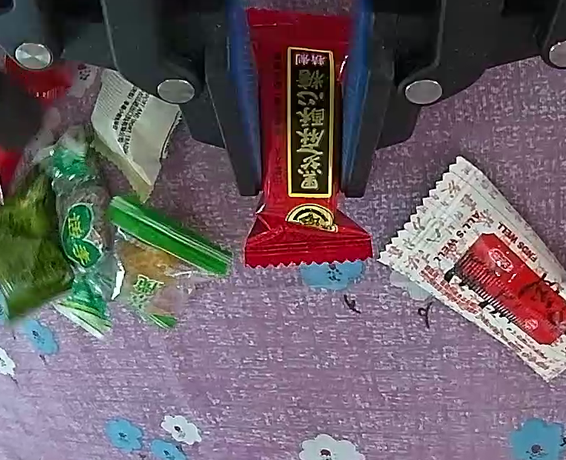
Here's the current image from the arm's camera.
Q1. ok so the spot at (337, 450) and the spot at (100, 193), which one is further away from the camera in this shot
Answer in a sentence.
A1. It would be the spot at (337, 450).

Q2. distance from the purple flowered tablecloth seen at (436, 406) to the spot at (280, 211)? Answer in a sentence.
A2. They're about 9.4 centimeters apart.

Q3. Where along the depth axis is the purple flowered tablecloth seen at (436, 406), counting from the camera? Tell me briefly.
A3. About 15.5 centimeters.

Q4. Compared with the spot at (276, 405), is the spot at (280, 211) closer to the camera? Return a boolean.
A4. True

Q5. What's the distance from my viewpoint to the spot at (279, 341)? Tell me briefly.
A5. Around 16.4 centimeters.

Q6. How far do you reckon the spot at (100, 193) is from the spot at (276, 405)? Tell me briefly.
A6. About 10.4 centimeters, straight-line.

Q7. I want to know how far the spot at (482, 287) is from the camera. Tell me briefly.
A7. About 12.4 centimeters.

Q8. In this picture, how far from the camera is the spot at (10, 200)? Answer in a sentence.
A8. I'd estimate 14.5 centimeters.

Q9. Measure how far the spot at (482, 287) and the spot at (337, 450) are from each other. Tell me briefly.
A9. Roughly 9.7 centimeters.

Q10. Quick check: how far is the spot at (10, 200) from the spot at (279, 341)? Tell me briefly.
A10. Close to 10.9 centimeters.

